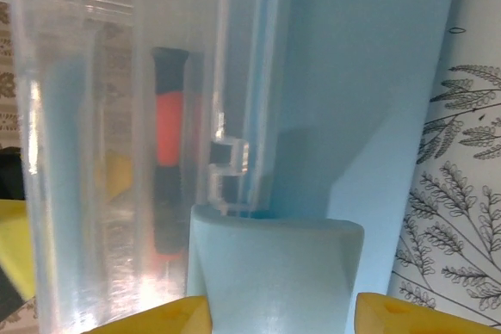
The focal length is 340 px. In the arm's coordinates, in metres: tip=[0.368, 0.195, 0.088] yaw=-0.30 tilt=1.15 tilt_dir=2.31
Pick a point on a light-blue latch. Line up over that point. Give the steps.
Light-blue latch: pixel (275, 294)
Spot straight below the gripper: (290, 308)
Error right in the picture ≈ -0.002 m
Error up in the picture ≈ 0.004 m
Picture right, in the arm's axes = (cos(yaw), sin(yaw)) = (cos(-0.30), sin(-0.30)) = (0.955, -0.296)
Picture up, in the arm's axes = (-sin(yaw), cos(yaw)) = (0.296, 0.955)
Move = error right × picture right + error up × picture up = -0.002 × (0.955, -0.296) + 0.004 × (0.296, 0.955) = (-0.001, 0.004) m
Target = tip + move = (0.368, 0.195) + (-0.001, 0.004) = (0.367, 0.199) m
Distance to move = √((-0.001)² + 0.004²) = 0.004 m
Already lined up (within 0.02 m)? 0.004 < 0.02, so yes
